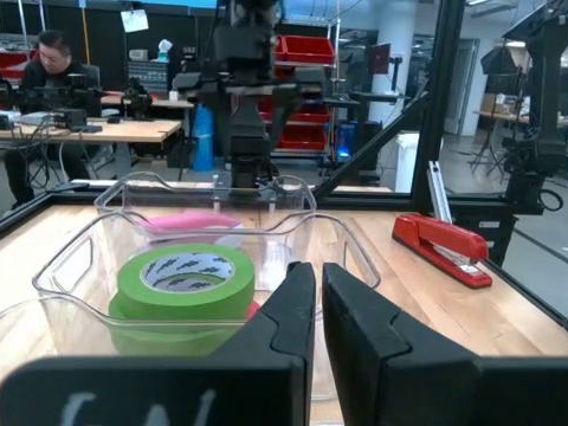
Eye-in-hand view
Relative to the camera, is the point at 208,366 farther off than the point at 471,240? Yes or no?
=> No.
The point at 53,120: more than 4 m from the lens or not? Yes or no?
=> No.
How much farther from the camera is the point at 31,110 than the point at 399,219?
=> Around 1.81 m.
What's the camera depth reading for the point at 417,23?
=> Around 3.79 m.
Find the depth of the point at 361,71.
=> Around 3.84 m.
